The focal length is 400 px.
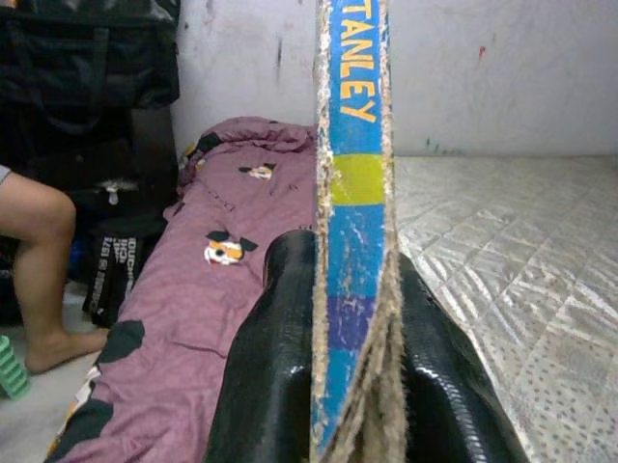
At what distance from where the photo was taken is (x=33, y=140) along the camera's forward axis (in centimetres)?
104.7

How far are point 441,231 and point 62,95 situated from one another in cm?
98.4

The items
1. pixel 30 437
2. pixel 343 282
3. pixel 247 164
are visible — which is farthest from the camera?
pixel 247 164

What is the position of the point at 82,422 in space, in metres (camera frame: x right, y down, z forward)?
(-0.275, 0.231, 0.463)

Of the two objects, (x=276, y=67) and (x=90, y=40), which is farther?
(x=276, y=67)

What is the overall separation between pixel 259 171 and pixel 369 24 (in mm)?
1148

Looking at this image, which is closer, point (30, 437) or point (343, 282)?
point (343, 282)

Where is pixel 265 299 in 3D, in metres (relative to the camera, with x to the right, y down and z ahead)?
(-0.009, 0.014, 0.077)

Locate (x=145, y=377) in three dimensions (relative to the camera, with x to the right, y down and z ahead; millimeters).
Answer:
(-227, 200, 526)

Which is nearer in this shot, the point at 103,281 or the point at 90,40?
the point at 90,40

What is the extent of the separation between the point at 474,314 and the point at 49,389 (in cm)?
98.9

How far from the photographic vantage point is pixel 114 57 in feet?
3.07

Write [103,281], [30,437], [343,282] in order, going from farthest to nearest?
[103,281], [30,437], [343,282]

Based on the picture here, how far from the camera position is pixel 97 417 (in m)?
0.47

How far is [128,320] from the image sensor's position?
62.8cm

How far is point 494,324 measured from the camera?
651mm

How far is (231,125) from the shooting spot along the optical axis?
1.36 metres

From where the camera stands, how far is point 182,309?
649 mm

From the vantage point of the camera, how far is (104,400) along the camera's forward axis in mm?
486

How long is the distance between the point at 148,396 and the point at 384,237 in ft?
1.71

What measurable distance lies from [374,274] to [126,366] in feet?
1.90

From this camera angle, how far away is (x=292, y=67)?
1.34 metres

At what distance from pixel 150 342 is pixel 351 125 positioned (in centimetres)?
59.8
